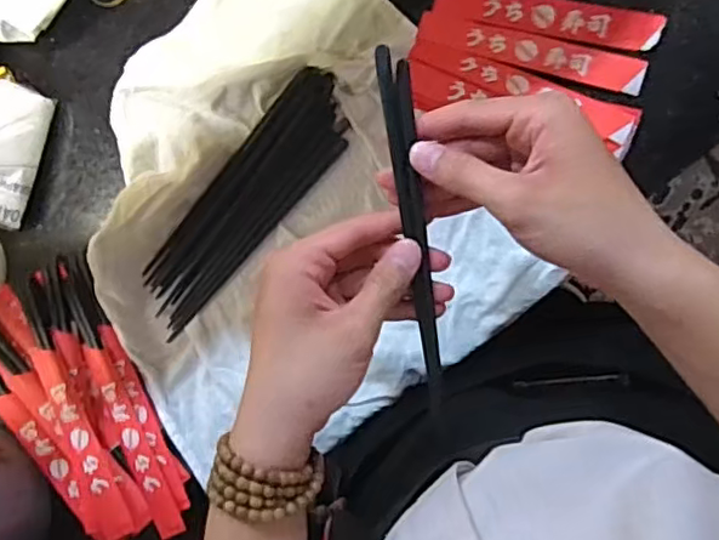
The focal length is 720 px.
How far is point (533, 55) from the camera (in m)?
0.54
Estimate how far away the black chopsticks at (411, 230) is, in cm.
39.0
